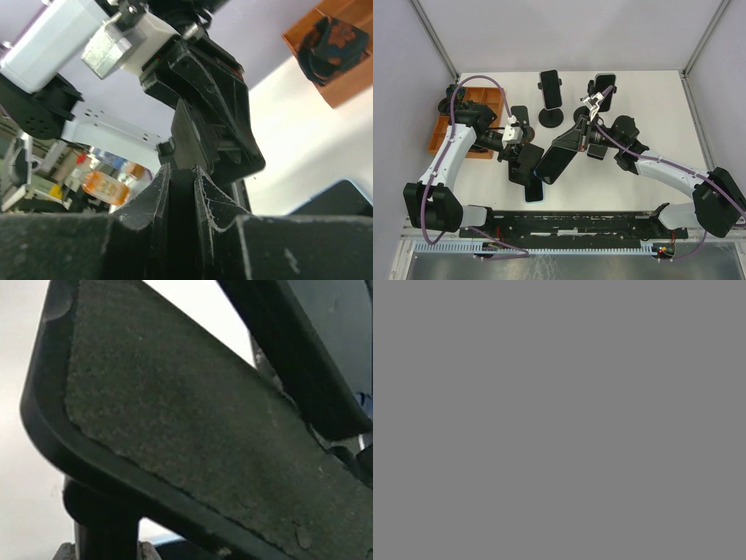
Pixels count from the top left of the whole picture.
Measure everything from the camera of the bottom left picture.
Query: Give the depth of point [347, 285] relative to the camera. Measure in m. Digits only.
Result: 0.155
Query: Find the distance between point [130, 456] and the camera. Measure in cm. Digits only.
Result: 6.8
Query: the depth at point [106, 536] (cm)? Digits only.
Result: 9.7
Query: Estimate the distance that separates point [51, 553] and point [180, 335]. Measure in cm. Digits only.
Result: 25.1
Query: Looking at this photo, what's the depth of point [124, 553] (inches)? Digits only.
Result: 3.9
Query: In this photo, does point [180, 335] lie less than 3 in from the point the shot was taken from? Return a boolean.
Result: false
